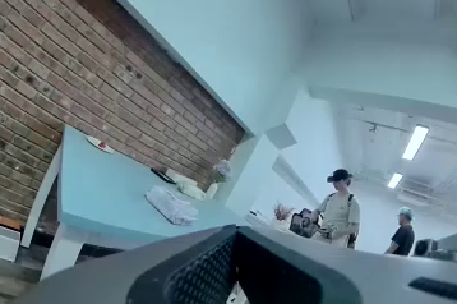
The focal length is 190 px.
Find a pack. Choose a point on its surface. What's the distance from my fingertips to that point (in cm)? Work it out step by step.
Where the fingertips would meet: at (248, 218), depth ≈ 11.0 cm
Pack: at (172, 205), depth ≈ 57.6 cm
Forward = object depth − fingertip depth = 57.6 − 11.0 = 46.6 cm
Right of the fingertips ≈ -20.8 cm
Down from the fingertips ≈ 18.6 cm
Distance = √(forward² + right² + down²) = √(46.6² + (-20.8)² + 18.6²) = 54.3 cm
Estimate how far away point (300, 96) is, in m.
1.835
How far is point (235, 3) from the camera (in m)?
1.284
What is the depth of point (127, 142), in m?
1.086
